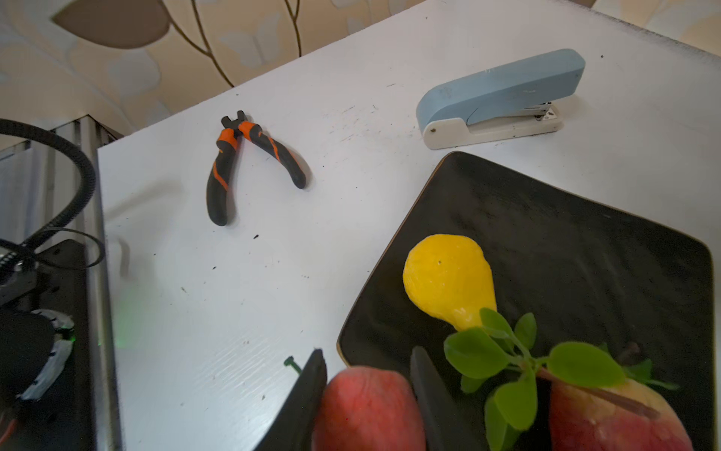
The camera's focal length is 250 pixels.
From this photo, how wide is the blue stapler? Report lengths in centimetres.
7 cm
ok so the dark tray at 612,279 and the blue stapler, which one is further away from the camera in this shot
The blue stapler
